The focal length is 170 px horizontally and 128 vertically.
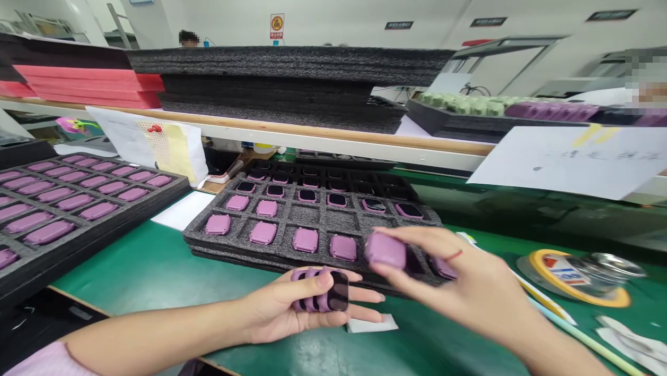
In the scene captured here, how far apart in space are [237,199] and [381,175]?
398mm

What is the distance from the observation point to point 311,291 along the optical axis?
0.16 m

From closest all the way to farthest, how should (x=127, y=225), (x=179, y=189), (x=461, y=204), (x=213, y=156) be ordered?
(x=127, y=225) → (x=179, y=189) → (x=213, y=156) → (x=461, y=204)

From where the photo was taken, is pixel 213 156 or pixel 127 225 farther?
pixel 213 156

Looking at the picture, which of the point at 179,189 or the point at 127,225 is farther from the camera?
the point at 179,189

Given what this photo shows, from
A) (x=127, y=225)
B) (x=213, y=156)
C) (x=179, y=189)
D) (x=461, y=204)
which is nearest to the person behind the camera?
(x=127, y=225)

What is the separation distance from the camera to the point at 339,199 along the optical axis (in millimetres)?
392

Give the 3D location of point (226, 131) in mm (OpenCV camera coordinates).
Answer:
(-194, -144, 276)

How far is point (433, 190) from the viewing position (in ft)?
3.19

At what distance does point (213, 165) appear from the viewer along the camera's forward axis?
1.245 ft

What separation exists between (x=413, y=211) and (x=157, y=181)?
1.878 feet

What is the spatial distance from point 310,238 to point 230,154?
1.266 feet

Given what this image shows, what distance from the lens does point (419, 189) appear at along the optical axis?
99.4cm

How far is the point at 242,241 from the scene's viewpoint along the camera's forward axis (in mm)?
221

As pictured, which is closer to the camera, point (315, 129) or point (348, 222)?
point (315, 129)

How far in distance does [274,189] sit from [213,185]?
0.20 m

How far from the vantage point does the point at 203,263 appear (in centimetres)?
23.3

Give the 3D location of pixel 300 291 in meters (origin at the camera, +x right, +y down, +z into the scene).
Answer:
(-0.029, 0.128, 0.157)

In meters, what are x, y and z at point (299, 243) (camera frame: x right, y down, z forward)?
(-0.050, 0.113, 0.256)

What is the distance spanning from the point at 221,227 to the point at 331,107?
11.72 inches

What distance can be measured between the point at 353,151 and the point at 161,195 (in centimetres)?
41.3

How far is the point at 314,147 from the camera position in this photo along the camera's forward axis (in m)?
0.31

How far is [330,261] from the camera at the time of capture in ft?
0.80
